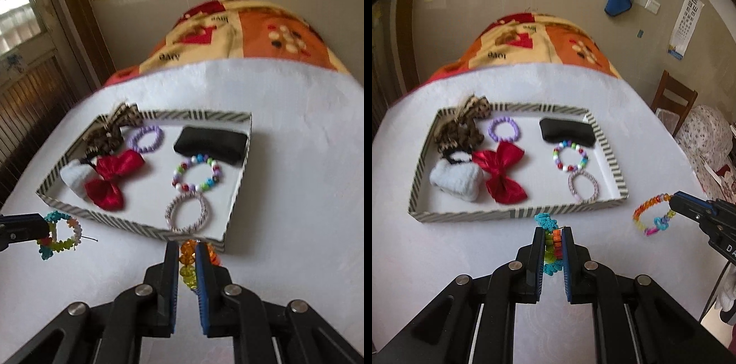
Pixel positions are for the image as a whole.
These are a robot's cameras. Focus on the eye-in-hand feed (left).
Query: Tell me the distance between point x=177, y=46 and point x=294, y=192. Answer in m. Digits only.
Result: 0.452
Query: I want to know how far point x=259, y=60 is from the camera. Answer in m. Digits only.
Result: 0.392
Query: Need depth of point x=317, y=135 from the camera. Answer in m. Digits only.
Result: 0.315
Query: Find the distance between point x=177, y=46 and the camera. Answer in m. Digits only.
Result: 0.476
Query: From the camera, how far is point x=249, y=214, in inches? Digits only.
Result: 9.9
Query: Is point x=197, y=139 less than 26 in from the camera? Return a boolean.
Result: True
